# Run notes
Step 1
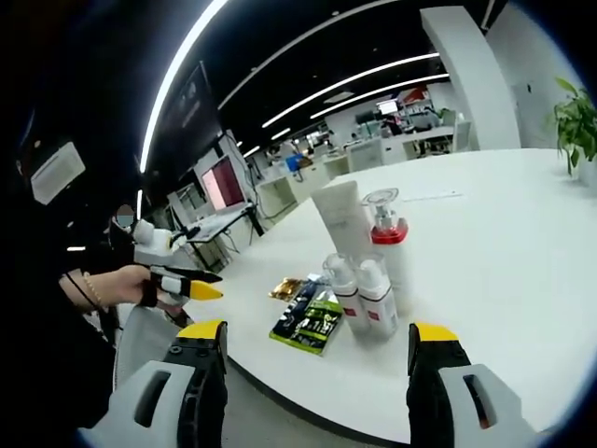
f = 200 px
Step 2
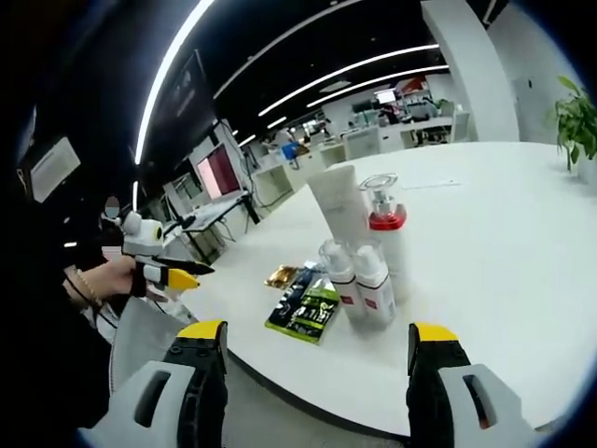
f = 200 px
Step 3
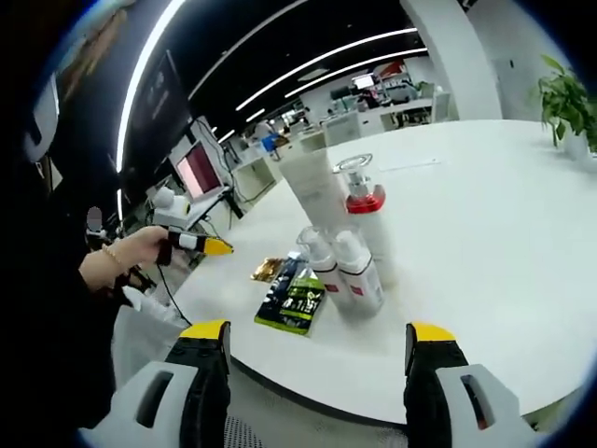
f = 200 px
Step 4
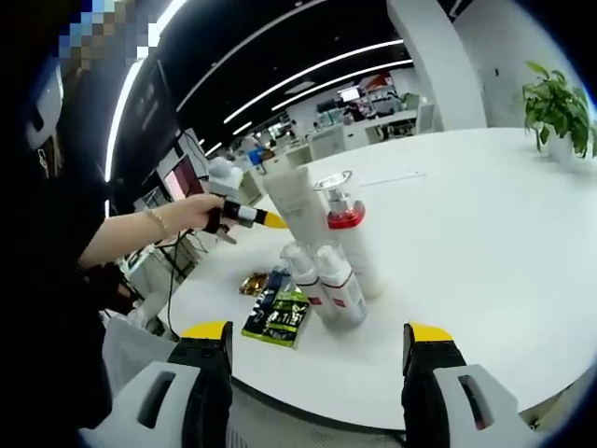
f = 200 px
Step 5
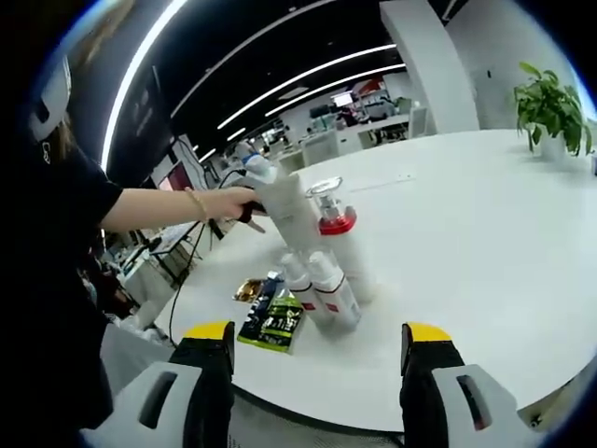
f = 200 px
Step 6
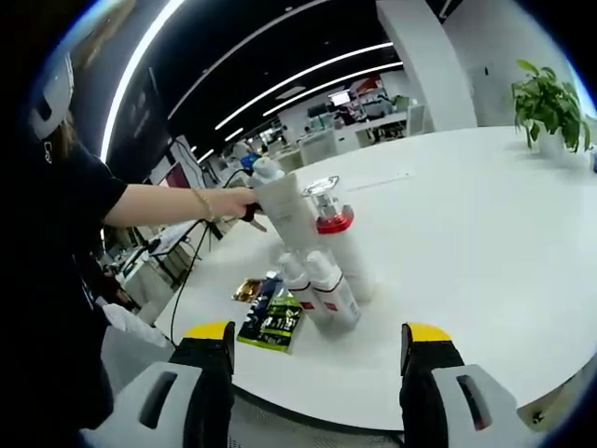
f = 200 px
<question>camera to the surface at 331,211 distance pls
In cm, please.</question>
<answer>19.9 centimetres</answer>
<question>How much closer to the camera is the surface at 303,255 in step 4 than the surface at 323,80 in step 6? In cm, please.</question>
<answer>393.2 centimetres</answer>
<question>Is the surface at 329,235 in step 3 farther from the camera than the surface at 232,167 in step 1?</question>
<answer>No</answer>
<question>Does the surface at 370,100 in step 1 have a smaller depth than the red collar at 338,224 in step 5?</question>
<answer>No</answer>
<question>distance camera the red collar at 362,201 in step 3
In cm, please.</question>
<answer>18.6 centimetres</answer>
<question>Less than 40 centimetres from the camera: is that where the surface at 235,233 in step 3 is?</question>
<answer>No</answer>
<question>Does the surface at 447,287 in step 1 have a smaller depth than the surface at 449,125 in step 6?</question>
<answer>Yes</answer>
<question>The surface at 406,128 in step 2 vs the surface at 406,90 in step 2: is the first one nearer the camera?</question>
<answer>Yes</answer>
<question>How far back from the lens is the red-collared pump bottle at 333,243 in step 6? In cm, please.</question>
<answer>20.5 centimetres</answer>
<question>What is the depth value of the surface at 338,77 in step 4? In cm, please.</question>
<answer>404.7 centimetres</answer>
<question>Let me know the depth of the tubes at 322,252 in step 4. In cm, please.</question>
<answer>18.2 centimetres</answer>
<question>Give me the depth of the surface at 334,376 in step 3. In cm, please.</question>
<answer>17.5 centimetres</answer>
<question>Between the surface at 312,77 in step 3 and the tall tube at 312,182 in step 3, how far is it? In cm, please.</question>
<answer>576.6 centimetres</answer>
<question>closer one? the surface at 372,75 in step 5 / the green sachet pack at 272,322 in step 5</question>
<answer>The green sachet pack at 272,322 in step 5</answer>
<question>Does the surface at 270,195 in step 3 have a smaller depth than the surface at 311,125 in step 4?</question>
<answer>Yes</answer>
